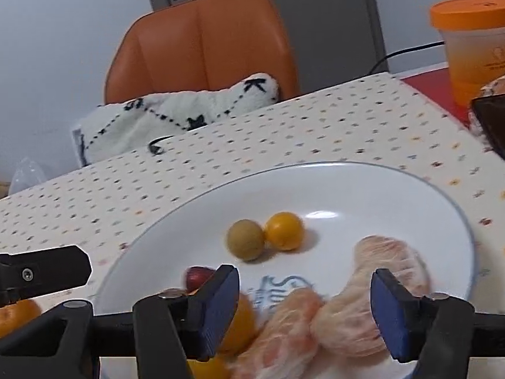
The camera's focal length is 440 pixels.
Input: In a left-right flipped copy of this picture, which side would the tan longan be on relative to the orange-lidded cup, left or right?
Output: right
Input: To start with the rightmost of the two items in the image, which should the arm pick up, the orange-lidded cup or the tan longan?
Output: the orange-lidded cup
Input: If a horizontal line sweeps up the photo from its bottom edge, which would it touch first, the tan longan or the orange-lidded cup?
Output: the tan longan
Input: A robot ignoring depth compares the image sizes of the orange-lidded cup and the tan longan. Would it overestimate or underestimate the true size of the orange-lidded cup relative to the tan longan?
Output: underestimate
